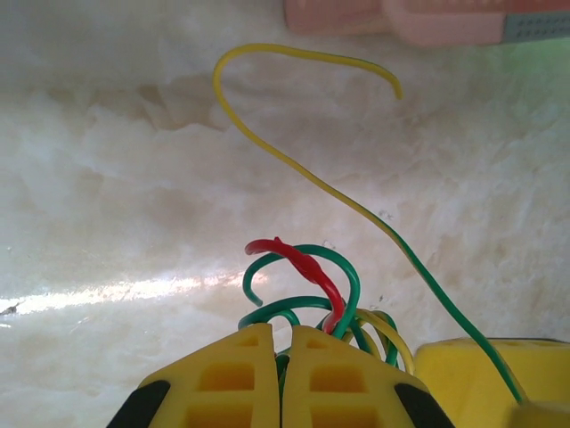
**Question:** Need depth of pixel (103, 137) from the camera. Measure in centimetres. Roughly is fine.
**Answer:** 16 cm

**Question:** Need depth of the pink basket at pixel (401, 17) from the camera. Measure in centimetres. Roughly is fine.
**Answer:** 12 cm

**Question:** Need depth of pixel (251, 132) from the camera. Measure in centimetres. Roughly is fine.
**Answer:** 19 cm

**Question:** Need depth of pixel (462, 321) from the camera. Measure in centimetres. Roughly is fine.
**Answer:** 35 cm

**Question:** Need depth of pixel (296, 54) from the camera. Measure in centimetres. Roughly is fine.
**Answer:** 19 cm

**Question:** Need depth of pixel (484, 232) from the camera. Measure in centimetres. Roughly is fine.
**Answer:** 32 cm

